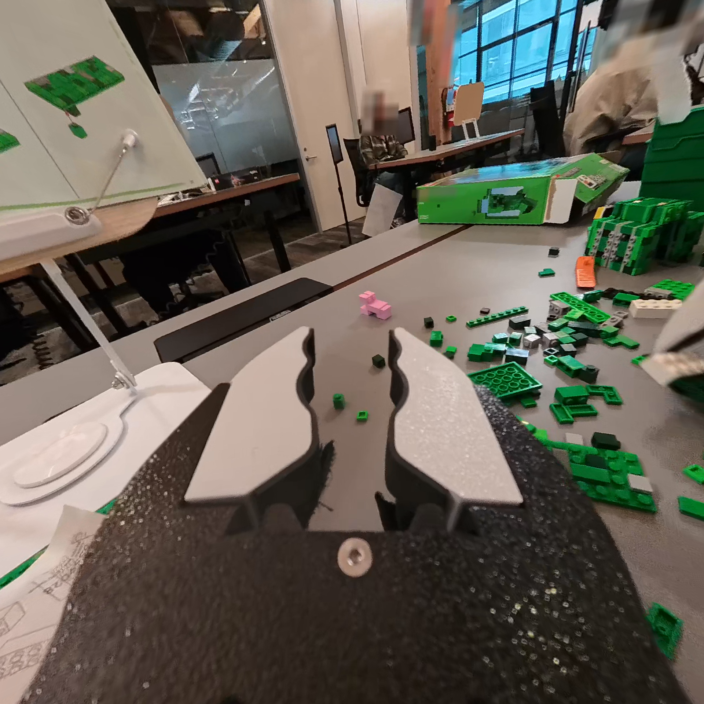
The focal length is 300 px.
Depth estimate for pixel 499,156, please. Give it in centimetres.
388.8 cm.
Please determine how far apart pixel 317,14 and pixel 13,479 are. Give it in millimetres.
4970 mm.
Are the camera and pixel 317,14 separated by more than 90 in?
Yes.
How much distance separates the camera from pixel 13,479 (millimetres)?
228 mm.
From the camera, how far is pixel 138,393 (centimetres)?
30.7 cm.
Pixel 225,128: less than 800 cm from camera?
Yes.
